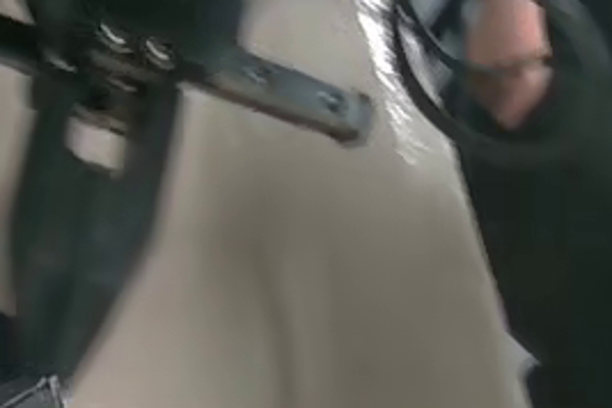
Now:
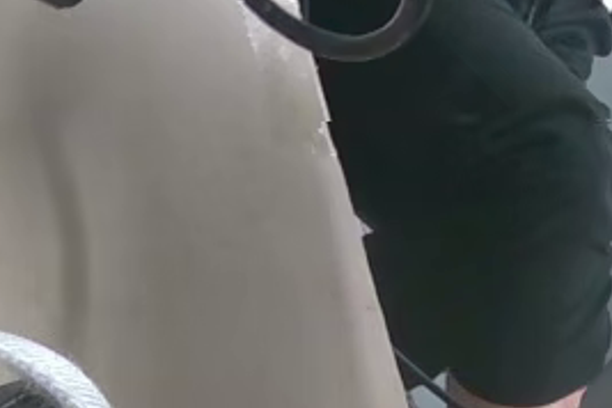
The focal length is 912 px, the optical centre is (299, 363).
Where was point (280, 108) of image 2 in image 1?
[442, 242]
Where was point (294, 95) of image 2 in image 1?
[454, 230]
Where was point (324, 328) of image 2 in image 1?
out of view
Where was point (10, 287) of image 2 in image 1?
[228, 379]
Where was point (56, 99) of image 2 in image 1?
[263, 237]
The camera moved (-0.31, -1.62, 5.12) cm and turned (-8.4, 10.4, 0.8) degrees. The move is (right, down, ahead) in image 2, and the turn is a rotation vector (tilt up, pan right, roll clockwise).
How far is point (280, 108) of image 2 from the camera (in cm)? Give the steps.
Same point in image 1: (442, 242)
Lens distortion: small
With the camera's turn undone = (442, 242) rotated by (8.4, -10.4, -0.8) degrees = (274, 103)
Disparity in x = 274 - 280 = -6 px, too small to triangulate
Estimated depth ~ 28.8 cm
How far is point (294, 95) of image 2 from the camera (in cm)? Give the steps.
Same point in image 1: (454, 230)
Lens distortion: small
With the camera's turn undone = (454, 230) rotated by (8.4, -10.4, -0.8) degrees = (286, 91)
Disparity in x = 286 - 294 = -8 px, too small to triangulate
Estimated depth ~ 29.6 cm
